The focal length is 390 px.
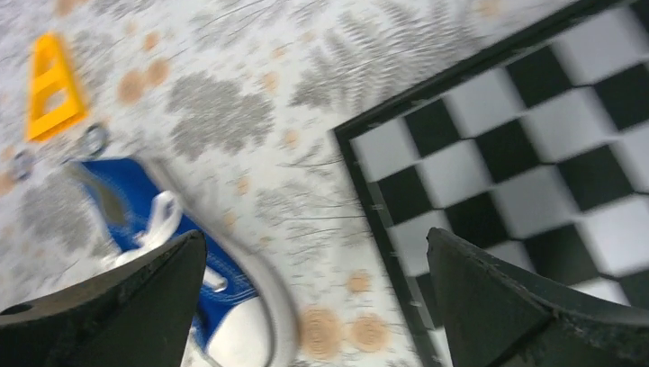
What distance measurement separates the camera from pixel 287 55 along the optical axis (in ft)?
1.13

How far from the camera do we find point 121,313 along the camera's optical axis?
86 mm

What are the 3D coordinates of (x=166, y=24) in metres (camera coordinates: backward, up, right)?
(-0.409, 0.168, -0.167)

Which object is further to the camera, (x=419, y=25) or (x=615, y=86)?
(x=419, y=25)

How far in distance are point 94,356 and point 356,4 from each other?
1.035 feet

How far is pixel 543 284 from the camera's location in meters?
0.09

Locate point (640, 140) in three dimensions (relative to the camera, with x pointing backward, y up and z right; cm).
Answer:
(-22.0, 2.4, 17.7)

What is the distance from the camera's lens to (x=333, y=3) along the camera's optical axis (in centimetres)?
33.2

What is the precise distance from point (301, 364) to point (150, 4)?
1.312 feet

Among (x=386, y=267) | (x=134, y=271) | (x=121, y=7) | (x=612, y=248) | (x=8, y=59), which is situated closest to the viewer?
(x=134, y=271)

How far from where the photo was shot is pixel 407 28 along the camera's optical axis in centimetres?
30.3

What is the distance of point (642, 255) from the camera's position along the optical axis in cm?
21.4

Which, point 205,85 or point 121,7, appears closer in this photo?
point 205,85

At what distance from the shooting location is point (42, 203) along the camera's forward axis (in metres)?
0.47

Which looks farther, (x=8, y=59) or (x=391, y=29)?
(x=8, y=59)

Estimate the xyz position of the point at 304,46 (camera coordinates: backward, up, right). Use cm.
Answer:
(-33.9, 11.9, -1.7)

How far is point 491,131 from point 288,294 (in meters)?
0.20

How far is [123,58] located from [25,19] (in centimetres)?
21.8

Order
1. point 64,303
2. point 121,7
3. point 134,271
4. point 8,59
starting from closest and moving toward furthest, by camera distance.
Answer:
1. point 64,303
2. point 134,271
3. point 121,7
4. point 8,59

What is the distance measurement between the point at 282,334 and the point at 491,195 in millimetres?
183

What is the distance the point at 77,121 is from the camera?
454mm

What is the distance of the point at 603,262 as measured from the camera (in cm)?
22.0

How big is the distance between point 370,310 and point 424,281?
0.182ft
